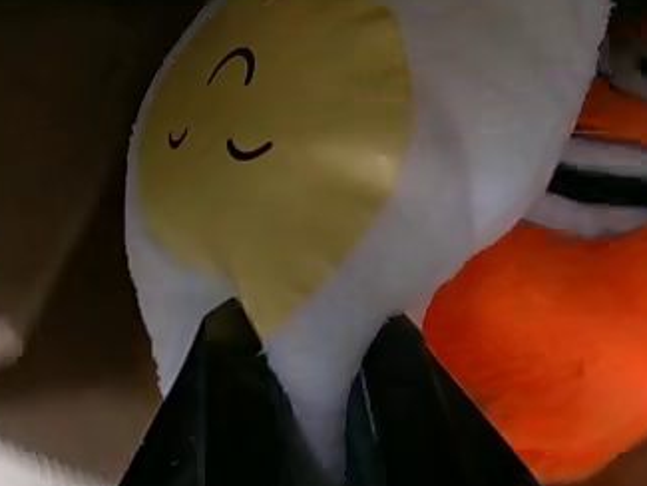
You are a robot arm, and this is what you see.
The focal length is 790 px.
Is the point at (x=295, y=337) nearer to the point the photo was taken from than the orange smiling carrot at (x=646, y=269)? Yes.
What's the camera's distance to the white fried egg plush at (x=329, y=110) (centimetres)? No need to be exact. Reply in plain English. The camera is separated from the white fried egg plush at (x=329, y=110) by 8 centimetres.
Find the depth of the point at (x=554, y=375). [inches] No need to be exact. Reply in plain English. The point at (x=554, y=375) is at a depth of 5 inches.
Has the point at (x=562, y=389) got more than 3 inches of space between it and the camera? Yes.
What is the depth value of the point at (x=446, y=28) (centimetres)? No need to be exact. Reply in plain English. Relative to the camera, the point at (x=446, y=28) sits at a depth of 9 centimetres.
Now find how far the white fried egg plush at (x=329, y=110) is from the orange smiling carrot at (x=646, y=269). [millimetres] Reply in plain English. As the crow flies, the orange smiling carrot at (x=646, y=269) to the white fried egg plush at (x=329, y=110) is 72 millimetres.
